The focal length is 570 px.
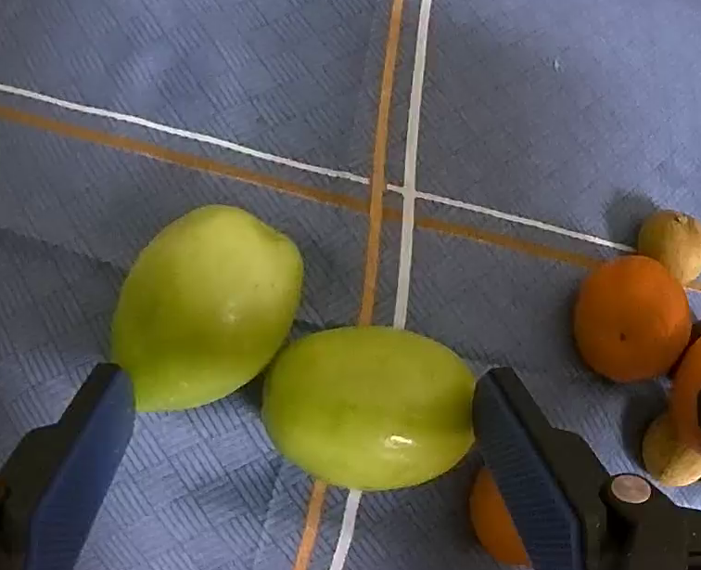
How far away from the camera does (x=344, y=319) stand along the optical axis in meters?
0.15

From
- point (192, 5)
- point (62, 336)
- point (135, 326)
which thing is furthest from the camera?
point (192, 5)

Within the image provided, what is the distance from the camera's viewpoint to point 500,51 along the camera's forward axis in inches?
7.11

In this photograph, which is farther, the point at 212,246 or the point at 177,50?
the point at 177,50

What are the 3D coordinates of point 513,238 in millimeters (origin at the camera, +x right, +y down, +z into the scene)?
(50, -14, 170)

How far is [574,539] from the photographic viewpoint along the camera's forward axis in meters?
0.07

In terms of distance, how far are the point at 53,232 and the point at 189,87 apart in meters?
0.06

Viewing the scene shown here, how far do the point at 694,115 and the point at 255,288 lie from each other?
0.19 m

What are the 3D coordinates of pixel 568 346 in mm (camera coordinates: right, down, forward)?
(68, 20, 168)

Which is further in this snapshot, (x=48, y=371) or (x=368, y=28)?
(x=368, y=28)

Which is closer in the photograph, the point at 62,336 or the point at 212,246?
the point at 212,246

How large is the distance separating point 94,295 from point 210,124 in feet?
0.19

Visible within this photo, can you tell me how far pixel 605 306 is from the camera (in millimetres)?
153

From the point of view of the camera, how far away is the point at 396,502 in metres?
0.15

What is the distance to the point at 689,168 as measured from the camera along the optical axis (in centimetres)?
19.1

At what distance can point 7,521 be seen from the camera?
0.224 ft

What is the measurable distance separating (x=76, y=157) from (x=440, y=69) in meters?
0.12

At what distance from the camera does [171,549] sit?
0.14m

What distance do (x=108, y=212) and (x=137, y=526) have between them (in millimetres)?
86

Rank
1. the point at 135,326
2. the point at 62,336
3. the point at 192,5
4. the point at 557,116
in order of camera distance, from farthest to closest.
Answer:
the point at 557,116 > the point at 192,5 > the point at 62,336 > the point at 135,326

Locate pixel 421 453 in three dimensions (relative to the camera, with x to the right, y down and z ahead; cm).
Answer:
(1.6, 3.7, 12.2)

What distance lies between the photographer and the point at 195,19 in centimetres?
16.0

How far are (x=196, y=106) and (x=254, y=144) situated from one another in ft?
0.07
